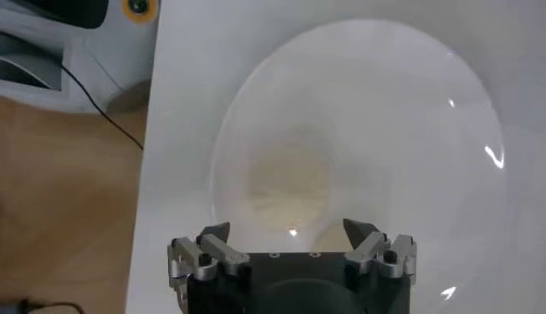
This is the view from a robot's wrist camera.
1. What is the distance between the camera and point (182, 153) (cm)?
About 27.2 centimetres
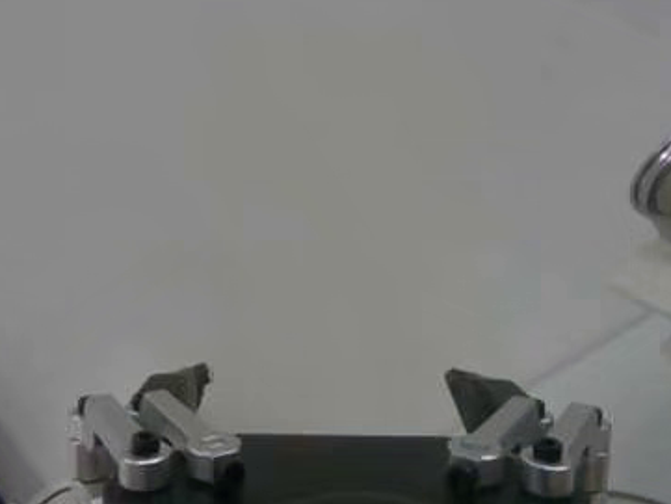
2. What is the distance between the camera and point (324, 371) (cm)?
About 72.8 centimetres
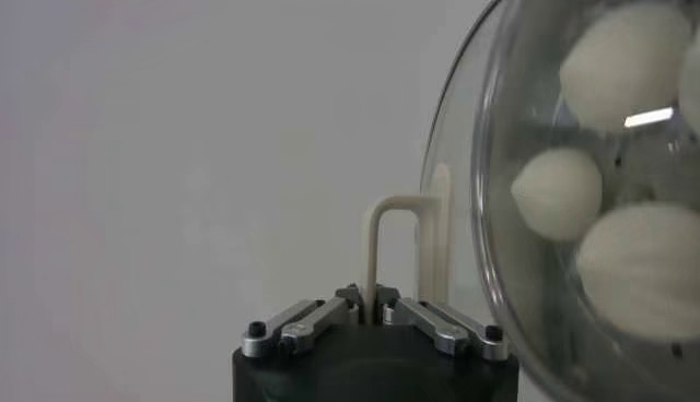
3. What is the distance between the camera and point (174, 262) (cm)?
About 51.3 centimetres
